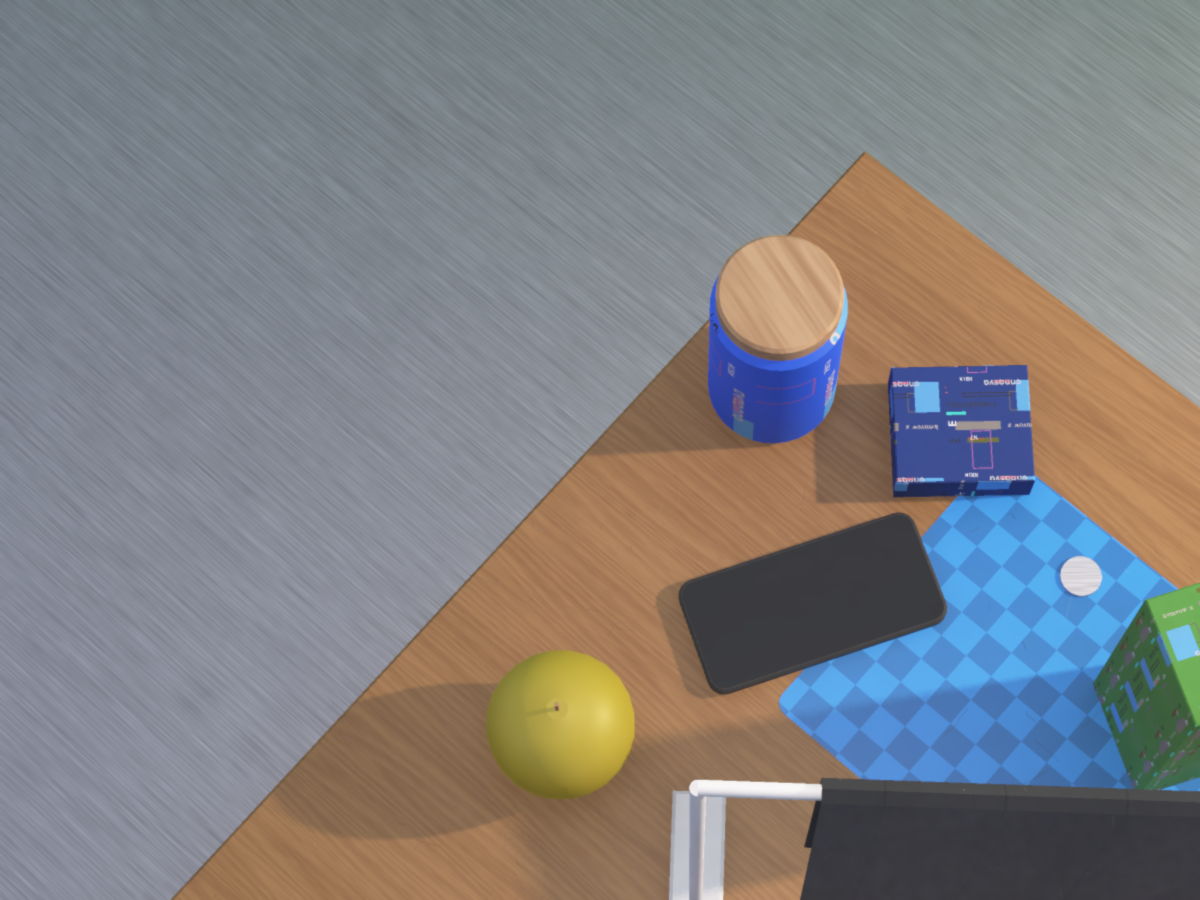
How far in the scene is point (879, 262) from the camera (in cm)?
156.6

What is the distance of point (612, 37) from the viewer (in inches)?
102.93

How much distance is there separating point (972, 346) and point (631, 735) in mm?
323

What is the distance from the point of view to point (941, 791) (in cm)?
103.5

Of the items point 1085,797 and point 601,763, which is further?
point 601,763

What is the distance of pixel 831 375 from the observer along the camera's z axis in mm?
1463

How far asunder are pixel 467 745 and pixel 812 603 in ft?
0.702

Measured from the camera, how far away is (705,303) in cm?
251.7

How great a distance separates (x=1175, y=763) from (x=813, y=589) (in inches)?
9.15

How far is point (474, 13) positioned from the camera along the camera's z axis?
262.8 cm

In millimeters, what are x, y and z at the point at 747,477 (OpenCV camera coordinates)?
(87, 16, 1524)

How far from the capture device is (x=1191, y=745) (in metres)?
1.338

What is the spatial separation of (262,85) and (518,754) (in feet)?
4.417

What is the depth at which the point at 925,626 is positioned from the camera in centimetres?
148.4

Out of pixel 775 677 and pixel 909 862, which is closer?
pixel 909 862

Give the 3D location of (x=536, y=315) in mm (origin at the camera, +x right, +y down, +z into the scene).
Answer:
(-62, -131, 2519)

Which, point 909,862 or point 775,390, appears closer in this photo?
point 909,862
